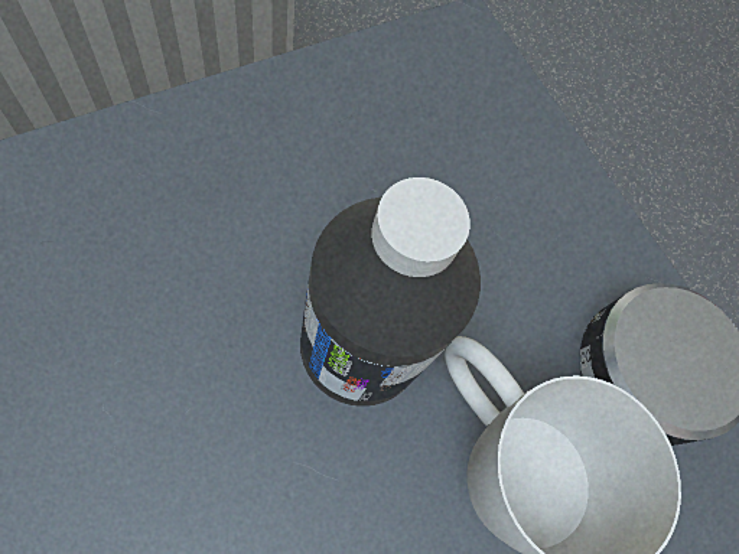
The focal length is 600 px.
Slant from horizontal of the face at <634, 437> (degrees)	86
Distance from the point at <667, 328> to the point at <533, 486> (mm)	110
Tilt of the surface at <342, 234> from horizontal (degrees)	56
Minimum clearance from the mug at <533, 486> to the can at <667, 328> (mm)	19
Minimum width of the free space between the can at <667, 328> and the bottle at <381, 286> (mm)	90
